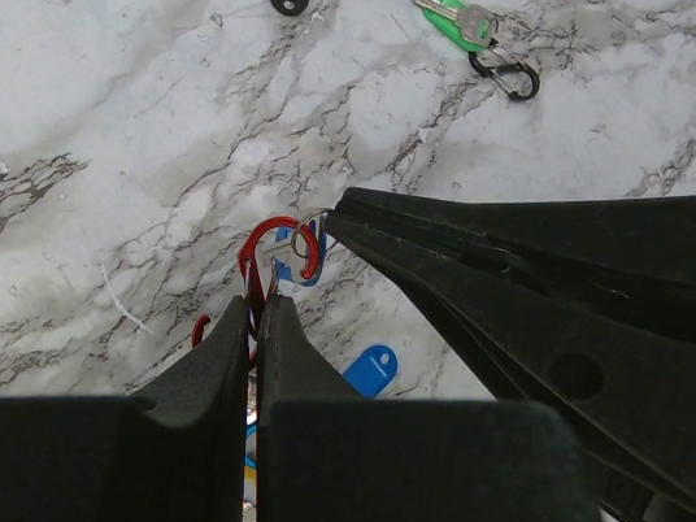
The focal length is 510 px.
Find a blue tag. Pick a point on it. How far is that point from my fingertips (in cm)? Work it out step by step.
Where the fingertips would meet: pixel (260, 307), depth ≈ 14.9 cm
Blue tag: pixel (374, 368), depth ≈ 27.6 cm
Forward = object depth − fingertip depth = 27.6 − 14.9 = 12.7 cm
Right of the fingertips ≈ 5.6 cm
Down from the fingertips ≈ 4.9 cm
Distance = √(forward² + right² + down²) = √(12.7² + 5.6² + 4.9²) = 14.7 cm
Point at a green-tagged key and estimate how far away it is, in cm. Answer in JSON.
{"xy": [469, 26], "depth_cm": 30.8}
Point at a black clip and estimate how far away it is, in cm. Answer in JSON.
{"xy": [509, 68], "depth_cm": 31.9}
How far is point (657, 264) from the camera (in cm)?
8.6
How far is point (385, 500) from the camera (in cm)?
3.0
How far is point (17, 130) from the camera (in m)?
0.237
